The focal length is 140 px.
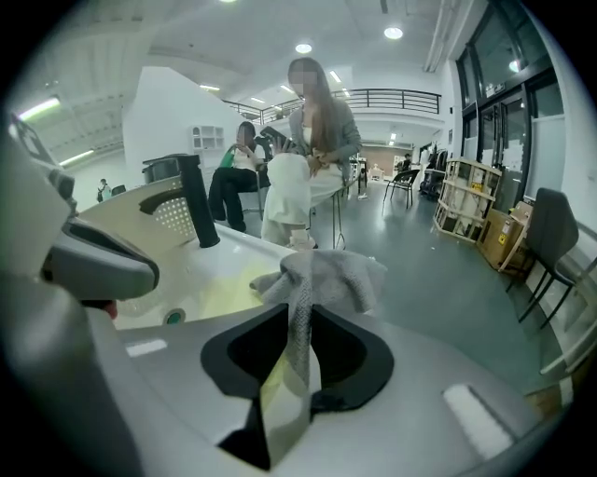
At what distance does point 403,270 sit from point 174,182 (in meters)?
1.208

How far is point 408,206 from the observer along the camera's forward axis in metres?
2.168

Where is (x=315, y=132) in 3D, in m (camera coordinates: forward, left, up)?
(0.666, -0.083, 0.572)

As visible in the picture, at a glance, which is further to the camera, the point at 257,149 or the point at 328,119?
the point at 257,149

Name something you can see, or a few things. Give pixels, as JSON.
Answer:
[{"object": "grey towel", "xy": [326, 276]}]

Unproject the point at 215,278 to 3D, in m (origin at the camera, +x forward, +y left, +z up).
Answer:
(0.194, 0.132, -0.064)

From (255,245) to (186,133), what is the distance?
13.766ft

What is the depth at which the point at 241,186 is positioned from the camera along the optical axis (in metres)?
1.199

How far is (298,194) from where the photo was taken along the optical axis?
0.628 meters

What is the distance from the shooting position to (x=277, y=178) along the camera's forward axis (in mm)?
625

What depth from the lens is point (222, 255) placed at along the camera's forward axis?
0.237 meters

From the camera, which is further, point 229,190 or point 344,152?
point 229,190

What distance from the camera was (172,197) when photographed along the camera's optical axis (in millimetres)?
185

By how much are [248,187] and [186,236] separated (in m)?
1.119

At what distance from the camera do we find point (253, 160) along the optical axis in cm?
130.1

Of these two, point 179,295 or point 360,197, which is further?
point 360,197

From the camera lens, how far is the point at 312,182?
0.726 metres

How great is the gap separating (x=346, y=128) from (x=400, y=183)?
206.5 centimetres
